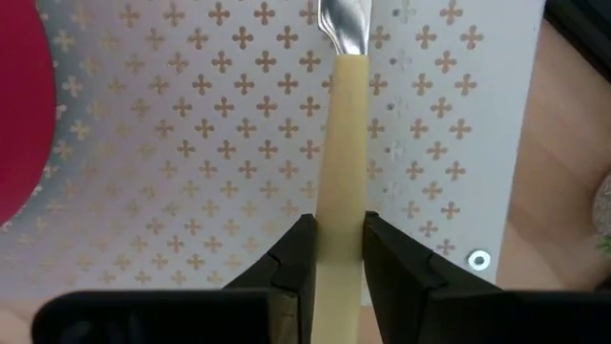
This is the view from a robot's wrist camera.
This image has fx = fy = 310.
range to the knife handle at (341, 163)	10 centimetres
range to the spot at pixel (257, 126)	11 centimetres
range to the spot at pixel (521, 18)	10 centimetres
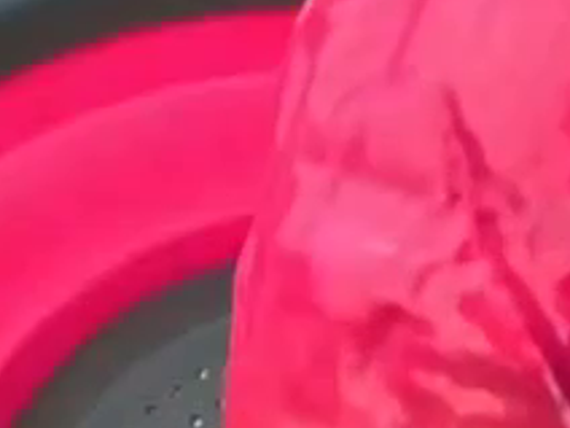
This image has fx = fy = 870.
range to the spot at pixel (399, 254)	6 centimetres
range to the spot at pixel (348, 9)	7 centimetres
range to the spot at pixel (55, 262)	16 centimetres
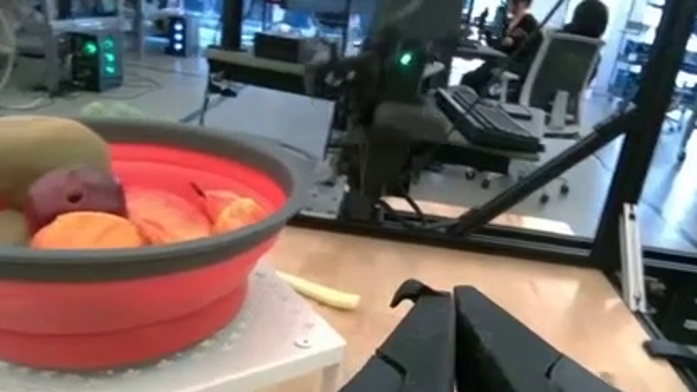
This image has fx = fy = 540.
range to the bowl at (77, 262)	20 centimetres
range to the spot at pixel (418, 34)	45 centimetres
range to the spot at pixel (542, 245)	78 centimetres
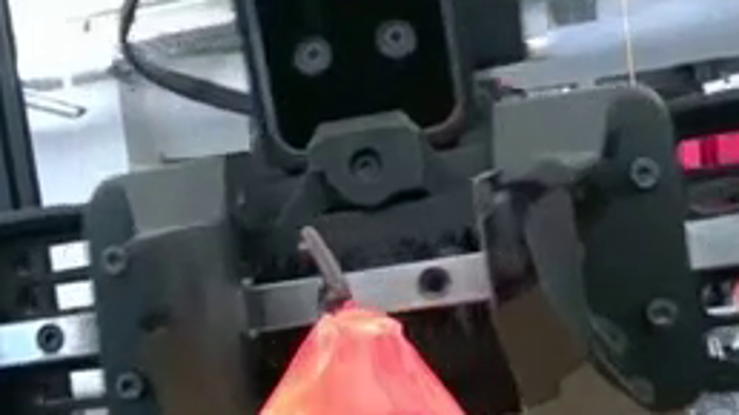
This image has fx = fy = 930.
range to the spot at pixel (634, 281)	17 centimetres
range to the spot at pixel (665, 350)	16 centimetres
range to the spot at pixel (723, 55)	548 centimetres
